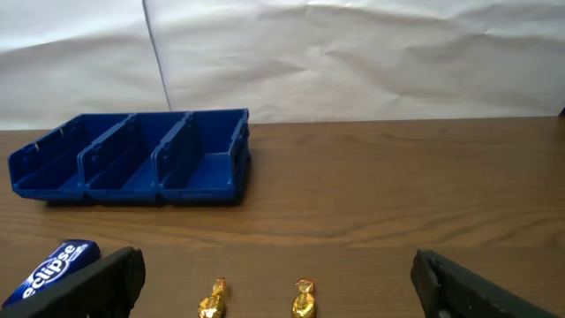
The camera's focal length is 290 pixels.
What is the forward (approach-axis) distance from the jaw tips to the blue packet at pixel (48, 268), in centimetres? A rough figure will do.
I'd say 12 centimetres.

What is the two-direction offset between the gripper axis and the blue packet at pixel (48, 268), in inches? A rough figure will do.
It's 9 inches left and 6 inches down in the gripper's frame.

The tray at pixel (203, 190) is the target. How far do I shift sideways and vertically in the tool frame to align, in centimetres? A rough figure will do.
In the gripper frame, pointing the fingers straight at the tray at pixel (203, 190) calls for a shift of 10 centimetres left and 13 centimetres down.

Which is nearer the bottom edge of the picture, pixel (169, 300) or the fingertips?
Pixel (169, 300) is nearer the bottom of the picture than the fingertips.

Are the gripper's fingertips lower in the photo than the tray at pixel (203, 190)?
Yes.

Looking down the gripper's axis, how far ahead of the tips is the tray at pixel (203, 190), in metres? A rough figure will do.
0.23 metres ahead.

